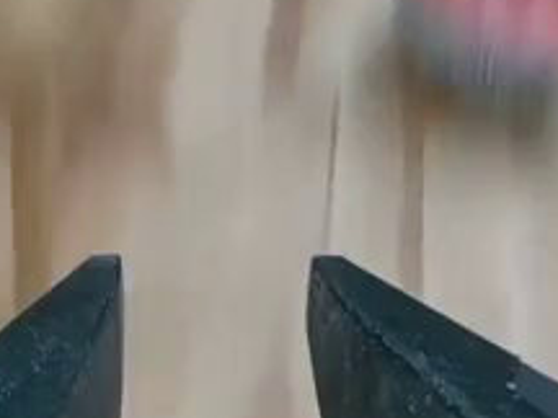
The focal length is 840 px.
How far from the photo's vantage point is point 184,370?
1.093ft

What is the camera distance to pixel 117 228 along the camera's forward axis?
1.196 ft

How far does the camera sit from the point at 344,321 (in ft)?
0.304

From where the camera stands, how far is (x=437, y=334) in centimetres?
8.6

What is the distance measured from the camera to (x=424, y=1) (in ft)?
1.363

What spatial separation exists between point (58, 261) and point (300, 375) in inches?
4.33

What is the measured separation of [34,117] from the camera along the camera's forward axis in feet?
0.666

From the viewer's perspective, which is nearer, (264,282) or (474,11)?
(264,282)

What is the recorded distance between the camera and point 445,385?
0.075 m

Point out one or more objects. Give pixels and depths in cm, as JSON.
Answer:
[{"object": "red bowl", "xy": [517, 1], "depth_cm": 48.2}, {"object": "light wooden counter", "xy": [161, 138], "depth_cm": 40.0}]

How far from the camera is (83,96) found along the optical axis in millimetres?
405

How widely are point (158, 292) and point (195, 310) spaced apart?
17 millimetres

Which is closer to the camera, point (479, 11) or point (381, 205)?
point (381, 205)

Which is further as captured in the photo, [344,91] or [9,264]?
[344,91]

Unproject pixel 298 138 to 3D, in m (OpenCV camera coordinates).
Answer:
(0.008, -0.036, 0.419)

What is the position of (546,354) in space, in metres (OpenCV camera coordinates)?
(0.109, 0.060, 0.376)

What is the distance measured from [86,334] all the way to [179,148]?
32.4cm

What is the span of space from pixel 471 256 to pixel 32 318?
1.096 ft
